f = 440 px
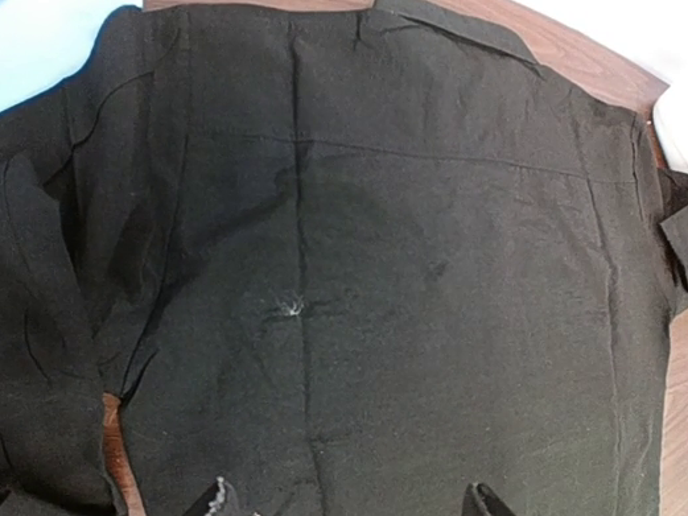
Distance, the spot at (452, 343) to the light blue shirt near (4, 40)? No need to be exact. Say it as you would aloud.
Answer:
Three hundred ten millimetres
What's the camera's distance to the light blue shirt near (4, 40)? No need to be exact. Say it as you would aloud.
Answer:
One hundred sixty-seven millimetres
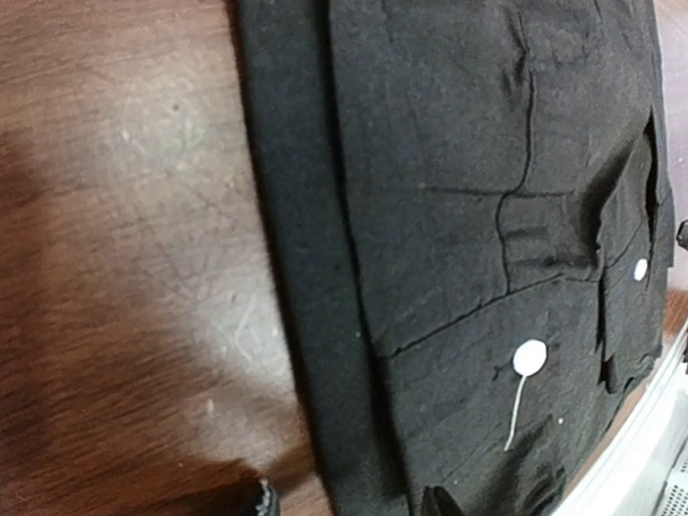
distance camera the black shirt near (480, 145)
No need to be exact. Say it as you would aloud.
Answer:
One hundred four millimetres
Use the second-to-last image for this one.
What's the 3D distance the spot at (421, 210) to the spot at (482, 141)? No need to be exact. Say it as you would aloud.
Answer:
Eighty-five millimetres
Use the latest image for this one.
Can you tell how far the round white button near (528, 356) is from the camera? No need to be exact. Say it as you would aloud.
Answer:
One hundred twenty-nine millimetres
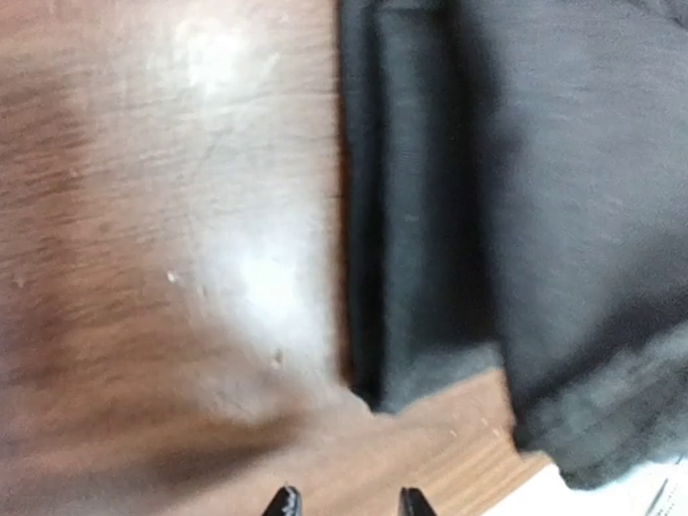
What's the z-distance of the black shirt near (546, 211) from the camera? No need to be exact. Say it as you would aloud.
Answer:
Seventy-three millimetres
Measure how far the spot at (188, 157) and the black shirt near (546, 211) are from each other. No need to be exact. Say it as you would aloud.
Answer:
Sixty-four millimetres
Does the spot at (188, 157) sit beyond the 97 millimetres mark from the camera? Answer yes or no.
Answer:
No
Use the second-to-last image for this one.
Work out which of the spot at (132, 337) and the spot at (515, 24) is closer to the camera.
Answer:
The spot at (132, 337)
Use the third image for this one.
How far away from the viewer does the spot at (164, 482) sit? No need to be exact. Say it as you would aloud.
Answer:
Eighty-nine millimetres
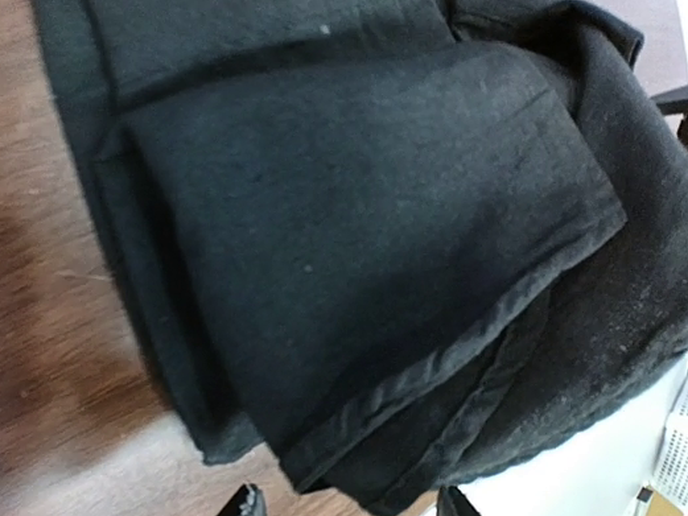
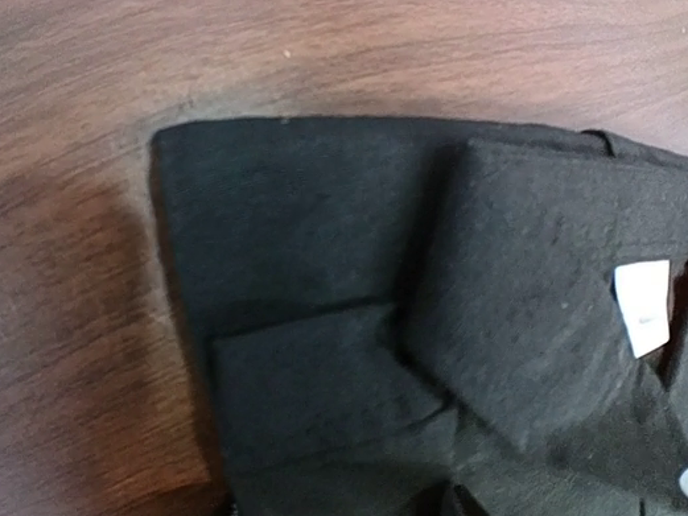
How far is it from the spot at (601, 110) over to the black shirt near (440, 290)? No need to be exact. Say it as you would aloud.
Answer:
One hundred eight millimetres
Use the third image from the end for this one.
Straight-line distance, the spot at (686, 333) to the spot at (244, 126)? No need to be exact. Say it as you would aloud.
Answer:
Ninety-two millimetres
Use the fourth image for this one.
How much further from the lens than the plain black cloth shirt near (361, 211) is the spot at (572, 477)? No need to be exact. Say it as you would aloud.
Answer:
Two hundred thirty-five millimetres
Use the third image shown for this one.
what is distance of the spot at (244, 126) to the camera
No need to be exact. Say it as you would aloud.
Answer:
Seventy-eight millimetres
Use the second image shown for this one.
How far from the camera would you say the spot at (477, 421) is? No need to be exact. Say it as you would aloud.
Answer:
One hundred twenty-one millimetres
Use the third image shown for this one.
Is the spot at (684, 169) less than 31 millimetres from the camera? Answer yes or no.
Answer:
No
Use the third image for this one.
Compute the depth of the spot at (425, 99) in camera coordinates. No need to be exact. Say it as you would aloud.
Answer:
Eighty-two millimetres
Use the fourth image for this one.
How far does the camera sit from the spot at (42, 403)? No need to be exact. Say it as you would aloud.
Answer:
Ninety-five millimetres
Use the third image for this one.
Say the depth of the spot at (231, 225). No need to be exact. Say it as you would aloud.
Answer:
Eighty-two millimetres
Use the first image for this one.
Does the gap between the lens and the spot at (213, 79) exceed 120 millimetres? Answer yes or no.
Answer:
Yes
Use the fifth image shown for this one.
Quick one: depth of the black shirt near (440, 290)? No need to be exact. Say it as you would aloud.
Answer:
One hundred millimetres
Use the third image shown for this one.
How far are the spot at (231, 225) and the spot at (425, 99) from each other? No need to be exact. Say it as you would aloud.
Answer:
Forty-four millimetres
